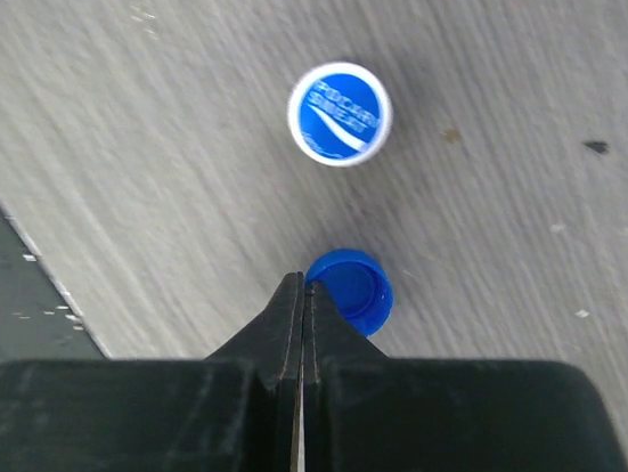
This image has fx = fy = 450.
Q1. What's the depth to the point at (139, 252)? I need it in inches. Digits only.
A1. 6.4

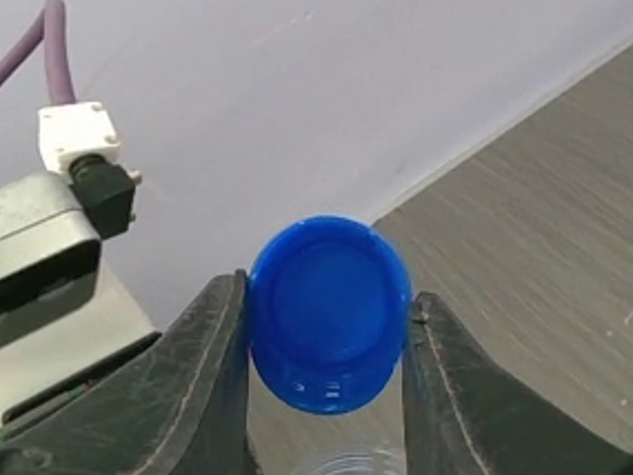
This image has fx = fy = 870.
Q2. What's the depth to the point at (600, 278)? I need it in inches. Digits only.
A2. 24.0

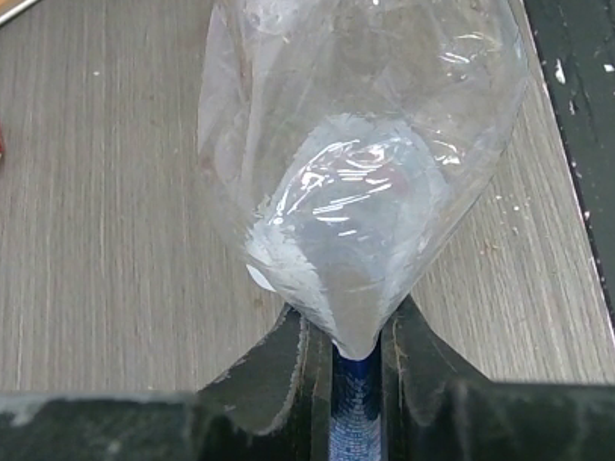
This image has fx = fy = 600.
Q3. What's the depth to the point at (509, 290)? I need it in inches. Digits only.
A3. 12.1

